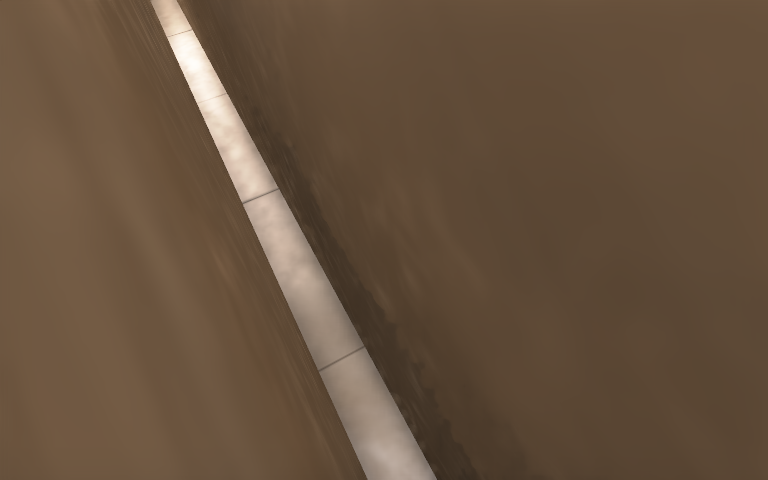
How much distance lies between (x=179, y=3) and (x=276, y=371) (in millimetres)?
1953

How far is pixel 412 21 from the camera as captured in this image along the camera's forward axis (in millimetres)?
148

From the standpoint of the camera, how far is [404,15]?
151mm

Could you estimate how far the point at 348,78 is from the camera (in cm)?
23.5

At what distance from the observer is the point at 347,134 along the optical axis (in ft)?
0.937

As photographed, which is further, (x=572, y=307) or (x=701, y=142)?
(x=572, y=307)

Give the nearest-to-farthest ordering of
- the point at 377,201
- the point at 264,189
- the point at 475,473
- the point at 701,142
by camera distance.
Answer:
the point at 701,142 → the point at 377,201 → the point at 475,473 → the point at 264,189

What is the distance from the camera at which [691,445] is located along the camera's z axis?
0.113 metres

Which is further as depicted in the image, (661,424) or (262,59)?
(262,59)

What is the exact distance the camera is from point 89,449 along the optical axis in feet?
0.126

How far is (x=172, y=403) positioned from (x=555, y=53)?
10.5cm

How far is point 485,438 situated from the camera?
0.985 feet

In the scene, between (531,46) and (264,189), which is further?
(264,189)

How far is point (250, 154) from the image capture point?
1.178 meters

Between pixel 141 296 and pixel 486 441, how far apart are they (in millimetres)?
293

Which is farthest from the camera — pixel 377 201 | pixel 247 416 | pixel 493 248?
pixel 377 201

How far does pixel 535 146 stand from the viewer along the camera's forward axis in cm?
11.8

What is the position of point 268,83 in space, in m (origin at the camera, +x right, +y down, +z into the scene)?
(-0.140, -0.189, 0.500)

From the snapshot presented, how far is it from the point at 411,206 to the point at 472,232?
0.061m

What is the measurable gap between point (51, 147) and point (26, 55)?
0.021 metres

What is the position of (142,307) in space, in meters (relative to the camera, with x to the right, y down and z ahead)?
(-0.039, 0.011, 0.068)

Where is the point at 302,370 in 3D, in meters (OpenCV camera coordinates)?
(-0.073, 0.116, 0.369)

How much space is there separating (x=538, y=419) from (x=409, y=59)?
0.173 meters
